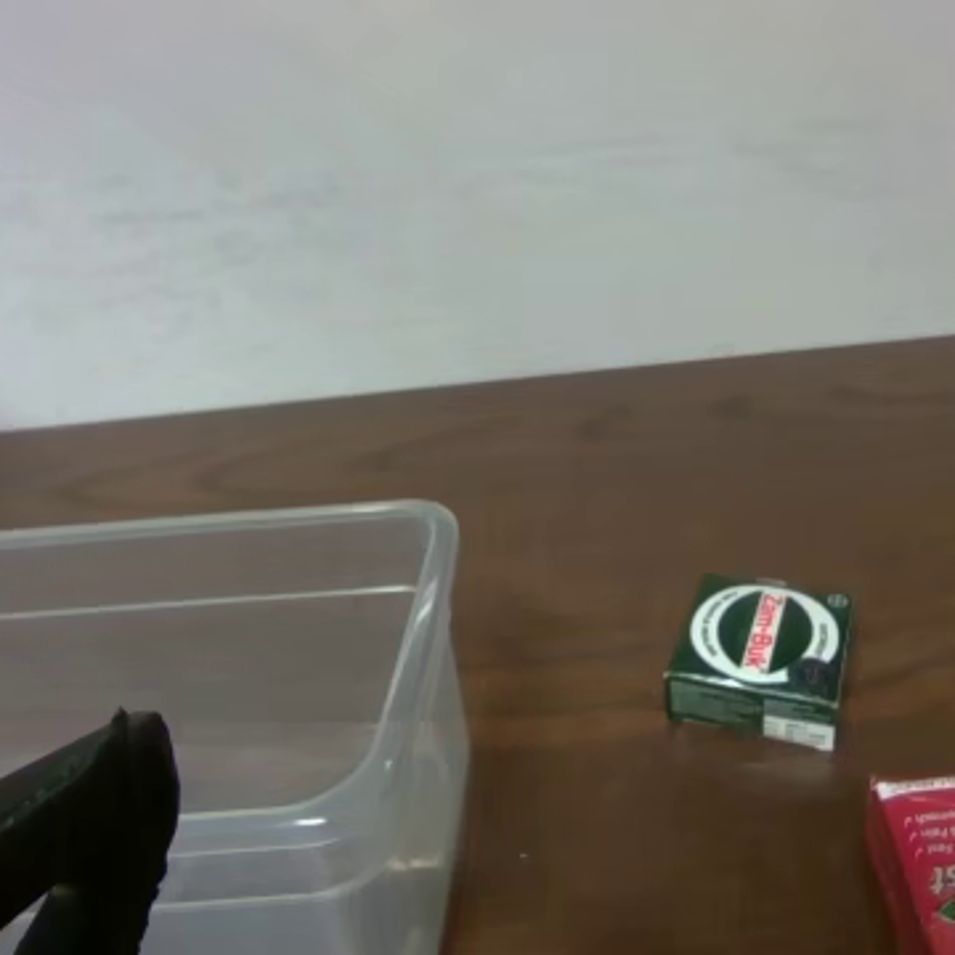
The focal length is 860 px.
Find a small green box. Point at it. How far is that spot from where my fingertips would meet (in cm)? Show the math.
Where the fingertips would meet: at (597, 790), depth: about 9.5 cm
Small green box: at (762, 645), depth: about 32.2 cm
Ahead = object depth - fingertip depth = 32.2 - 9.5 = 22.7 cm
Right of the fingertips: about 6.1 cm
Down from the fingertips: about 3.0 cm
Straight-line distance = sqrt(ahead^2 + right^2 + down^2) = sqrt(22.7^2 + 6.1^2 + 3.0^2) = 23.7 cm
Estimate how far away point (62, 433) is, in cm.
60.8
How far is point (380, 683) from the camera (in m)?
0.326
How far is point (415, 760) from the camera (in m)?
0.225
